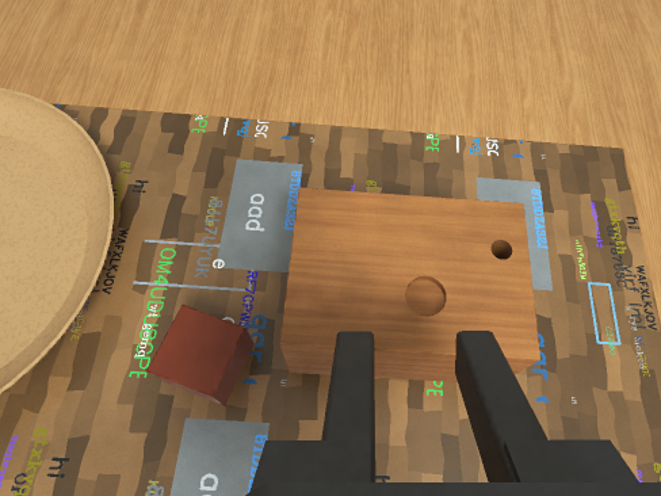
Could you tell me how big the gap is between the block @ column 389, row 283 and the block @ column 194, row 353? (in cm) 2.1
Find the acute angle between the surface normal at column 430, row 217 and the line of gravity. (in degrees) 0
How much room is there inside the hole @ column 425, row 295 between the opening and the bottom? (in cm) 0.5
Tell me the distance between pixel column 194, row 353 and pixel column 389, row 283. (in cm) 9.7
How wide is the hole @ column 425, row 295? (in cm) 1.8
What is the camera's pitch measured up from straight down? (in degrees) 23
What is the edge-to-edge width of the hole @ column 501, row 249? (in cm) 1.0
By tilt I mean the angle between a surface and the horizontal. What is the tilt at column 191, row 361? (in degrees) 0
